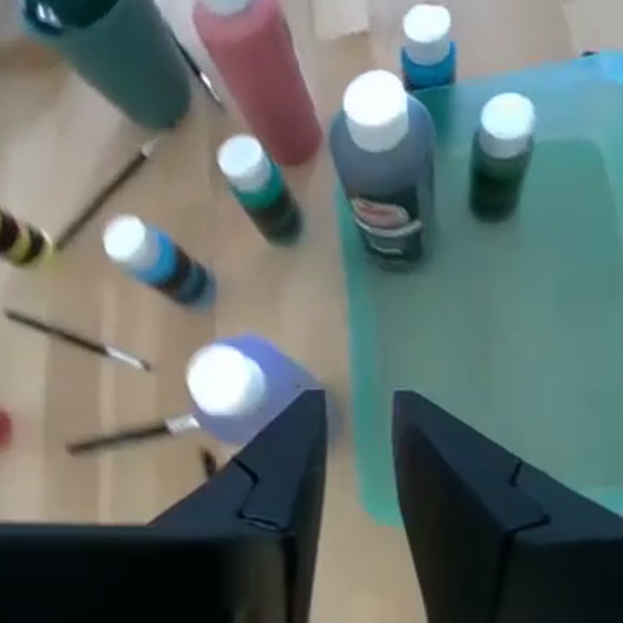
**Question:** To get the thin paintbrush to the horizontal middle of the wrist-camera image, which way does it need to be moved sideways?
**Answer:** right

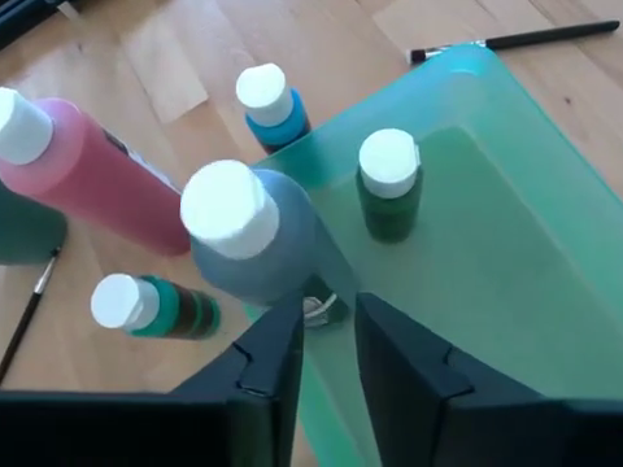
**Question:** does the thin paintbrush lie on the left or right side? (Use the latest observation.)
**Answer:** right

